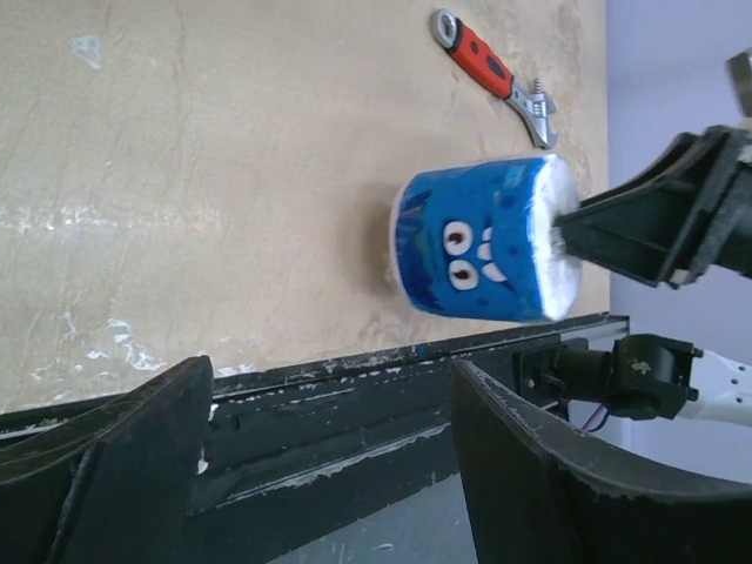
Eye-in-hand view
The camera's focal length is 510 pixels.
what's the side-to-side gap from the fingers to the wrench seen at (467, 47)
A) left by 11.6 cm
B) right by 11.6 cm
B)
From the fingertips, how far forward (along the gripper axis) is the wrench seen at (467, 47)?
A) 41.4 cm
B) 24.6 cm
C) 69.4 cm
A)
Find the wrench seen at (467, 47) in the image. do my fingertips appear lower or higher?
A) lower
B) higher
A)
